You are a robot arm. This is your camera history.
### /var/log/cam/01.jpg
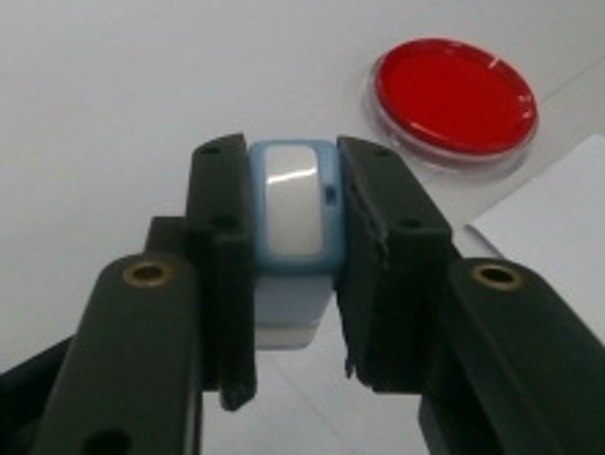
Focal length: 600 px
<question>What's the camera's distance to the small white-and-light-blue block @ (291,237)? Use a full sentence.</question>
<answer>The small white-and-light-blue block @ (291,237) has a depth from the camera of 10.3 cm.</answer>
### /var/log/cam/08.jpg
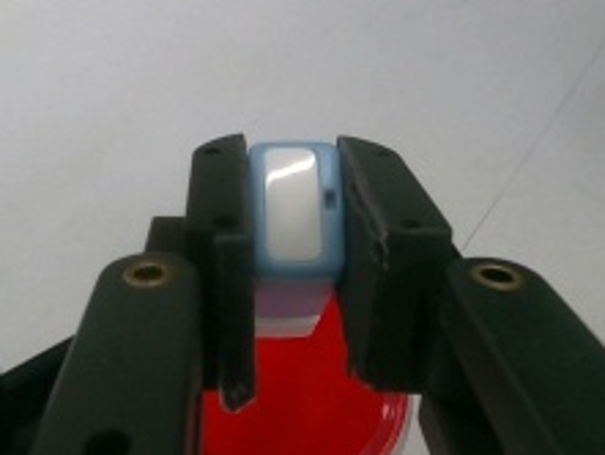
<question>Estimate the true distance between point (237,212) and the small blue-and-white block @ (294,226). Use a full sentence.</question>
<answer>Measured point to point, point (237,212) and the small blue-and-white block @ (294,226) are 1.6 cm apart.</answer>
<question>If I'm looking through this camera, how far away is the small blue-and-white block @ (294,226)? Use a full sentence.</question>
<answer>The small blue-and-white block @ (294,226) lies at roughly 10.4 cm from the camera.</answer>
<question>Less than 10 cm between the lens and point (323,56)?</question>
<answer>no</answer>
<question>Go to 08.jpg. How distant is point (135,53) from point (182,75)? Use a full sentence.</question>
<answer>Taking depth into account, point (182,75) and point (135,53) are 2.4 cm apart.</answer>
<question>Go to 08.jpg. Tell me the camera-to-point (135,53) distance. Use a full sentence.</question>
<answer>The camera is separated from point (135,53) by 25.7 cm.</answer>
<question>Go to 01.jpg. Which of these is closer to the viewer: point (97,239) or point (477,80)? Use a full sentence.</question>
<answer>Checking point (97,239) against point (477,80), the one with less depth is point (97,239).</answer>
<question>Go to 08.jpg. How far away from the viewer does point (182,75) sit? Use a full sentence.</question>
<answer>Point (182,75) sits 25.5 cm from the camera.</answer>
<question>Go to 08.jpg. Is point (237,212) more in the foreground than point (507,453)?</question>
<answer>no</answer>
